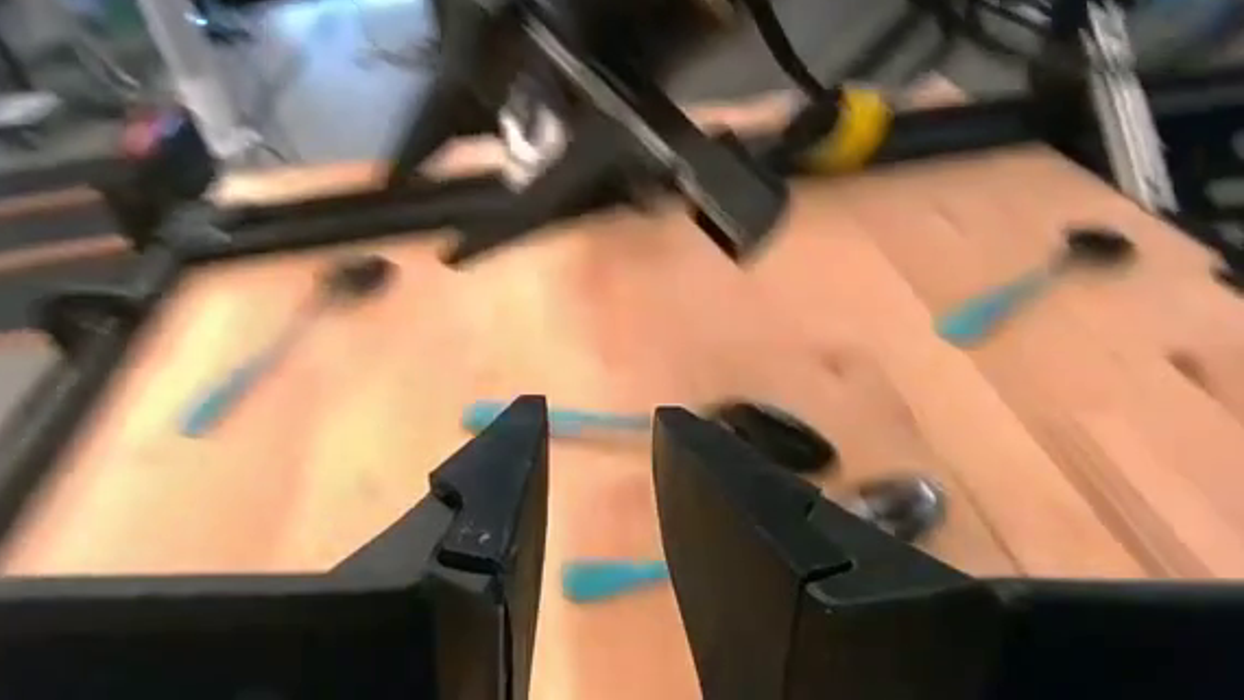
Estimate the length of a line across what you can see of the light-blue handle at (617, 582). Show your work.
Physical size ≈ 4.0 cm
Endpoints: (564, 582), (655, 582)
Apparent size = 655 - 564 = 91 px
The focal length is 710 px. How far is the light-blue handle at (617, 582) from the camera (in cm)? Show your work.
Distance from the camera = focal length * physical size / apparent size = 710 * 4.0 / 91 = 31.2 cm
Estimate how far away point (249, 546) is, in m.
0.353
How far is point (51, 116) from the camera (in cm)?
345.4
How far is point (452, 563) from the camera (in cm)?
6.0
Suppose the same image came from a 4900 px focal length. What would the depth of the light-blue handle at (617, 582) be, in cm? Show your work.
Distance from the camera = focal length * physical size / apparent size = 4900 * 4.0 / 91 = 215.4 cm
